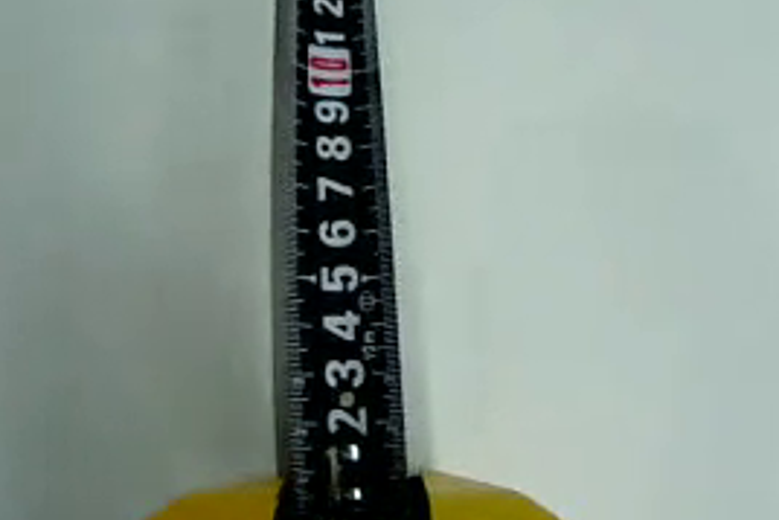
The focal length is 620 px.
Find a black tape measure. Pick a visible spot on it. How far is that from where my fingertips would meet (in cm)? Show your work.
Where the fingertips would meet: at (348, 471), depth ≈ 12.5 cm
Black tape measure: at (344, 405), depth ≈ 11.9 cm
Forward = object depth − fingertip depth = 11.9 − 12.5 = -0.6 cm
Right of the fingertips ≈ -0.1 cm
Down from the fingertips ≈ -1.8 cm
Total distance = √(forward² + right² + down²) = √((-0.6)² + (-0.1)² + (-1.8)²) = 1.9 cm
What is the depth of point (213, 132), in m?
0.155
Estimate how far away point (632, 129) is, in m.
0.153
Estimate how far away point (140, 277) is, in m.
0.144
